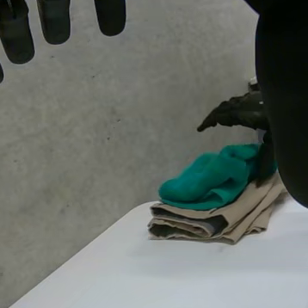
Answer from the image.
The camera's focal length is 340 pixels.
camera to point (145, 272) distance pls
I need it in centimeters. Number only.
57.3
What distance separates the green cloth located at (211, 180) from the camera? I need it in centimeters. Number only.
58.6
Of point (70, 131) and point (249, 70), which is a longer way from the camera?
point (249, 70)
